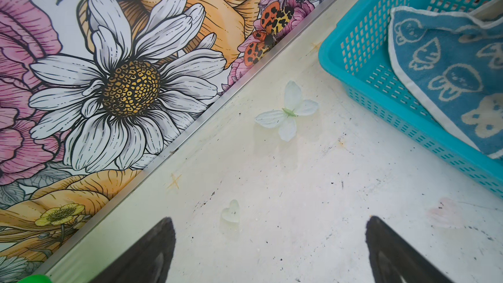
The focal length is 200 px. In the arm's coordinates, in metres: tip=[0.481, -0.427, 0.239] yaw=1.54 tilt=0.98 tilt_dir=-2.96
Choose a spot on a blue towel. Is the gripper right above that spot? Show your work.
Blue towel: pixel (474, 62)
Going straight down, the gripper lands at: (315, 229)
Offset right in the image: about 0.263 m
Offset up in the image: about 0.205 m
Image right, in the arm's axes = (cos(yaw), sin(yaw)) = (cos(1.54), sin(1.54)) = (0.031, 1.000)
Image up, in the arm's axes = (-sin(yaw), cos(yaw)) = (-1.000, 0.031)
Move = offset right * image right + offset up * image up = 0.263 * (0.031, 1.000) + 0.205 * (-1.000, 0.031) = (-0.197, 0.269) m
Goal = tip + move = (0.481, -0.427) + (-0.197, 0.269) = (0.284, -0.158) m
Length of the move = sqrt((-0.197)^2 + 0.269^2) = 0.333 m
Lined up (within 0.02 m)? 0.333 >= 0.02, so no
